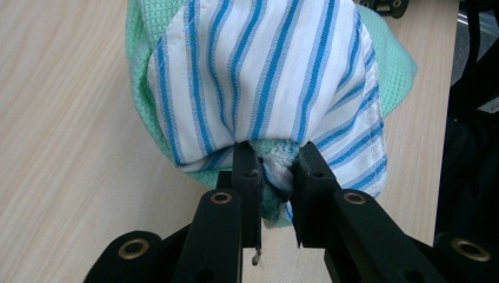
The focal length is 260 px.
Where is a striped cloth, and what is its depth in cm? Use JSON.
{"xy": [263, 72], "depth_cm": 8.2}
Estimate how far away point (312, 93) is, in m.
0.083
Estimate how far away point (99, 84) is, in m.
0.207
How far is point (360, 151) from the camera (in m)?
0.099
